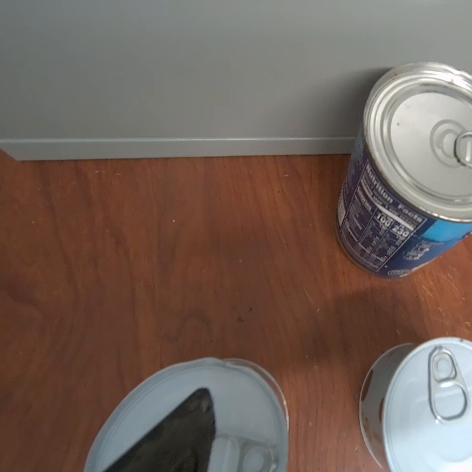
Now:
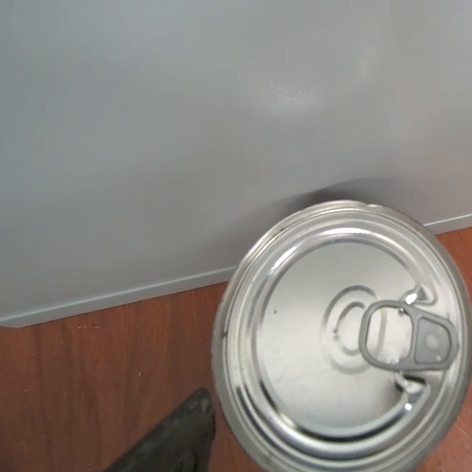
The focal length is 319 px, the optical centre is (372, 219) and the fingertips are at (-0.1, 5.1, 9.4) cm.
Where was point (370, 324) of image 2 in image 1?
[460, 144]
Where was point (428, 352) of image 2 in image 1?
out of view
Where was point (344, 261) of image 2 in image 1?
[442, 103]
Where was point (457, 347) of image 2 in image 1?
out of view
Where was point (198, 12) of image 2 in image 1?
out of view
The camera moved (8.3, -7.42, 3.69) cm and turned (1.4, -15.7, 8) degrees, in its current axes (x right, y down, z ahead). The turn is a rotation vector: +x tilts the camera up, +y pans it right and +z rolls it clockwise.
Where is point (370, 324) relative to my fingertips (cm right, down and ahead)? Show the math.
Same point in image 1: (460, 144)
Lens distortion: small
Without the rotation = (460, 144) rotated by (-1.4, 15.7, -8) degrees = (550, 124)
Disparity in y = 124 - 324 = -200 px
Pixels from centre = 124 - 219 = -95 px
Depth = (focal length * move down - pixels from centre * move ahead) / disparity = (319 * (-7.42) - (-95) * 3.69) / (-200) = (-2366.98 - (-350.55)) / (-200) = -2016.43 / (-200) = 10.1 cm
Right of the camera: about -0.1 cm
Down from the camera: about 3.1 cm
Offset = (right, down, depth) - fingertips = (-0.1, 3.1, 10.1) - (-0.1, 5.1, 9.4) = (0.0, -2.0, 0.7) cm
Between the fingers? no
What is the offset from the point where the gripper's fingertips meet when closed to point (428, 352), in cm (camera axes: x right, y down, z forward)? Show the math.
Same point in image 1: out of view, so can't triangulate
Depth by eye: about 10.3 cm
Right of the camera: about 1.8 cm
Down from the camera: about 4.0 cm
Offset = (right, down, depth) - fingertips = (1.8, 4.0, 10.3) - (-0.1, 5.1, 9.4) = (1.9, -1.1, 0.9) cm
Between the fingers? maybe
